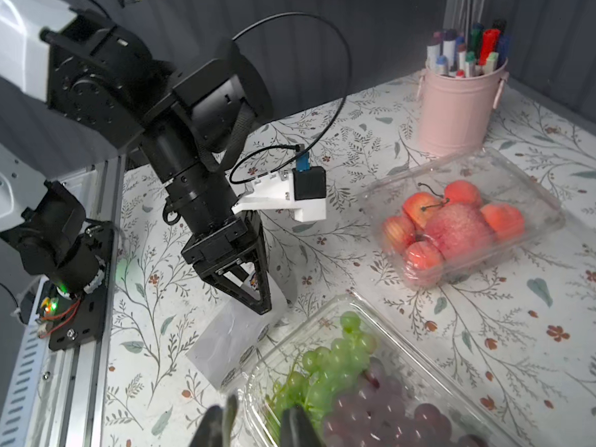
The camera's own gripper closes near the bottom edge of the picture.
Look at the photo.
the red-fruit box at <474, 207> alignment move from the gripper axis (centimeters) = right by 25.1; down by 6.8
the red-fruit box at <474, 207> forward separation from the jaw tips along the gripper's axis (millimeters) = 309
